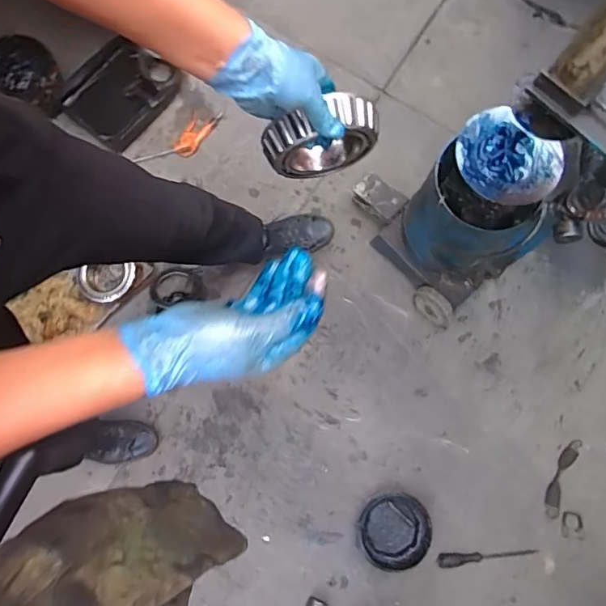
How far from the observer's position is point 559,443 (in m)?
1.21

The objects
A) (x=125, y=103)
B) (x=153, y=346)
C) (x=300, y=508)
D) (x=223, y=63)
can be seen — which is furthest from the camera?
(x=125, y=103)

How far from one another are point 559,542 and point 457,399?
1.256 feet

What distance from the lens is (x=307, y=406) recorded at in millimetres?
1204

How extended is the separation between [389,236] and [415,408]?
41.9 cm

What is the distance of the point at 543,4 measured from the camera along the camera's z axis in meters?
1.45

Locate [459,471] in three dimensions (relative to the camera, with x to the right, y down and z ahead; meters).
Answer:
(0.367, 0.393, 1.177)

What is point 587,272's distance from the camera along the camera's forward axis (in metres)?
1.28

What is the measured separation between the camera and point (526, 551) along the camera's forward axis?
1.15 metres

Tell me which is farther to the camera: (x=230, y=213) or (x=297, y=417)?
(x=297, y=417)

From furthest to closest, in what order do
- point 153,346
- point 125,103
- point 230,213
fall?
point 125,103, point 230,213, point 153,346

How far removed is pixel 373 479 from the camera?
3.805 feet

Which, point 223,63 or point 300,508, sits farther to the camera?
point 300,508

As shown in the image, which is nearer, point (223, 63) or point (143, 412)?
point (223, 63)

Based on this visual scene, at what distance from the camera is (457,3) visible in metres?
1.47

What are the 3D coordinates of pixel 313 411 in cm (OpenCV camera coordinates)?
(2.5, 25.8, 120.3)

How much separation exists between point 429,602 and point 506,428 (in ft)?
1.43

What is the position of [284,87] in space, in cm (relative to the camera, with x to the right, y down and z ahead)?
(-1.7, -19.8, 46.3)

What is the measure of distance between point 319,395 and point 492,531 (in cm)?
49.3

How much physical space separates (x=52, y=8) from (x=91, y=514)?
133.3cm

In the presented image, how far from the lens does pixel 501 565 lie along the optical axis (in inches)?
46.23

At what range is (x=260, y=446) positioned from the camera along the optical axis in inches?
46.57

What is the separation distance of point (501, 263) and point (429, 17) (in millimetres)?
826
